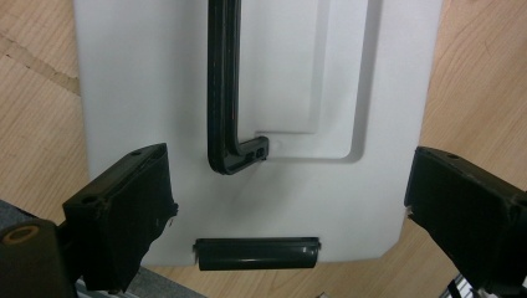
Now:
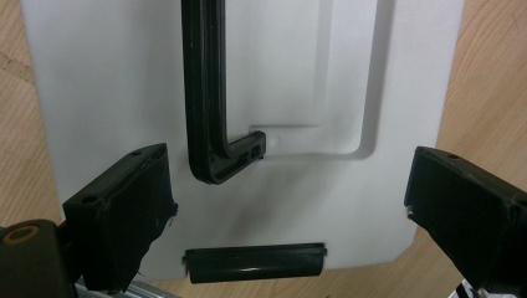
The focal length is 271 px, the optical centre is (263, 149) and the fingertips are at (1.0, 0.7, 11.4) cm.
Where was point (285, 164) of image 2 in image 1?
[284, 165]
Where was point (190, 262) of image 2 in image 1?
[200, 250]
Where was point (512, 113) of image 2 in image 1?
[489, 127]
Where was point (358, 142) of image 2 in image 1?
[349, 148]
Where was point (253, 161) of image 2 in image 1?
[257, 161]
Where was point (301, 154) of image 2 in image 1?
[298, 157]
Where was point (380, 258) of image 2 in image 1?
[369, 254]
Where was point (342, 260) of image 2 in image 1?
[334, 254]
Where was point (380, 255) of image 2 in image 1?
[369, 250]
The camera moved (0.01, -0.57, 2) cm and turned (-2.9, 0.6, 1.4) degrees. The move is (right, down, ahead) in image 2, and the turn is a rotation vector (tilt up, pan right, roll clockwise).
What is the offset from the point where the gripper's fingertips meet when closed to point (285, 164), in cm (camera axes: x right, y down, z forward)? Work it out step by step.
Match in image 1: (284, 165)
Lens distortion: small
With the camera's turn undone = (284, 165) rotated by (2.9, -0.6, -1.4) degrees = (281, 151)
Disparity in y = 151 - 164 = -13 px
Pixels from centre = 151 - 149 = 2 px
Depth = (focal length * move down - pixels from centre * move ahead) / disparity = (271 * (-0.57) - 2 * 2) / (-13) = (-154.47 - 4) / (-13) = -158.47 / (-13) = 12.2 cm
Right of the camera = (x - centre x) * depth / focal length = (285 - 263) * 12.2 / 271 = 1.0 cm
Down from the camera = (y - centre y) * depth / focal length = (164 - 149) * 12.2 / 271 = 0.7 cm
Offset = (right, down, depth) - fingertips = (1.0, 0.7, 12.2) - (1.0, 0.7, 11.4) = (0.0, 0.0, 0.8) cm
Between the fingers? maybe
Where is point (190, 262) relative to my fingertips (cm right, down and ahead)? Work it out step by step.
Match in image 1: (200, 250)
Lens distortion: small
With the camera's turn undone = (200, 250) rotated by (2.9, -0.6, -1.4) degrees = (200, 236)
Disparity in y = 236 - 262 = -26 px
Pixels from centre = 236 - 149 = 87 px
Depth = (focal length * move down - pixels from centre * move ahead) / disparity = (271 * (-0.57) - 87 * 2) / (-26) = (-154.47 - 174) / (-26) = -328.47 / (-26) = 12.6 cm
Right of the camera = (x - centre x) * depth / focal length = (190 - 263) * 12.6 / 271 = -3.4 cm
Down from the camera = (y - centre y) * depth / focal length = (262 - 149) * 12.6 / 271 = 5.3 cm
Offset = (right, down, depth) - fingertips = (-3.4, 5.3, 12.6) - (1.0, 0.7, 11.4) = (-4.4, 4.6, 1.2) cm
Between the fingers? no
